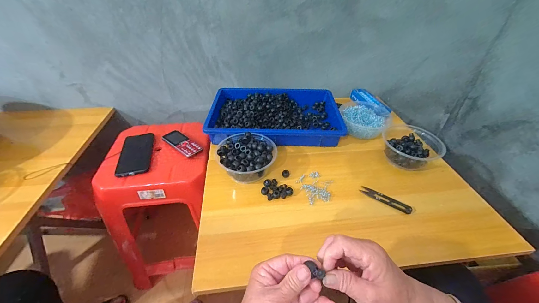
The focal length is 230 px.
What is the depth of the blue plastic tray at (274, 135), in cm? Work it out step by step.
Edge pixels: (203, 124), (346, 126)
True span parallel to the image plane ≈ 41.6 cm
Span in the image = √((346 - 203)² + (126 - 124)²) = 143 px
Distance from the camera = focal length × true span / span in the image = 230 × 41.6 / 143 = 66.9 cm
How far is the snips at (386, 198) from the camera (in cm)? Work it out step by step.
Edge pixels: (361, 189), (412, 211)
True span parallel to the image plane ≈ 11.7 cm
Span in the image = √((412 - 361)² + (211 - 189)²) = 56 px
Distance from the camera = focal length × true span / span in the image = 230 × 11.7 / 56 = 48.1 cm
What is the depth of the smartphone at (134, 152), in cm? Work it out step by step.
Edge pixels: (134, 135), (134, 175)
True span parallel to the image plane ≈ 10.8 cm
Span in the image = 175 - 135 = 40 px
Distance from the camera = focal length × true span / span in the image = 230 × 10.8 / 40 = 62.1 cm
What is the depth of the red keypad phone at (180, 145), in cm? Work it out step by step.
Edge pixels: (167, 133), (196, 153)
True span parallel to the image plane ≈ 10.1 cm
Span in the image = √((196 - 167)² + (153 - 133)²) = 35 px
Distance from the camera = focal length × true span / span in the image = 230 × 10.1 / 35 = 66.4 cm
